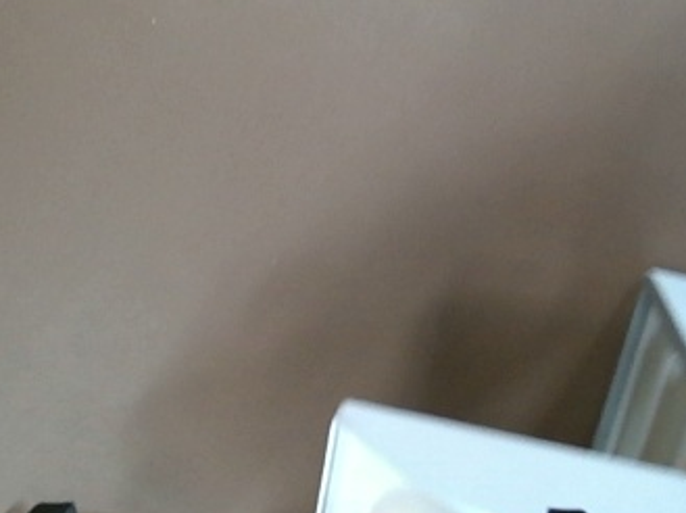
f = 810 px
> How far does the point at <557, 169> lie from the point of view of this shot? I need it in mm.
around 481mm
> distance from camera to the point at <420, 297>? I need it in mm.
around 525mm
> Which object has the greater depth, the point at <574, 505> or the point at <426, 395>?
the point at <426, 395>
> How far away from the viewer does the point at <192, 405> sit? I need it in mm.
around 582mm
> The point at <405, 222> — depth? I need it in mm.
around 508mm
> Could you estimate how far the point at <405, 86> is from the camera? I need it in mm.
around 477mm
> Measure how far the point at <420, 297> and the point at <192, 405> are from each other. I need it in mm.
around 185mm
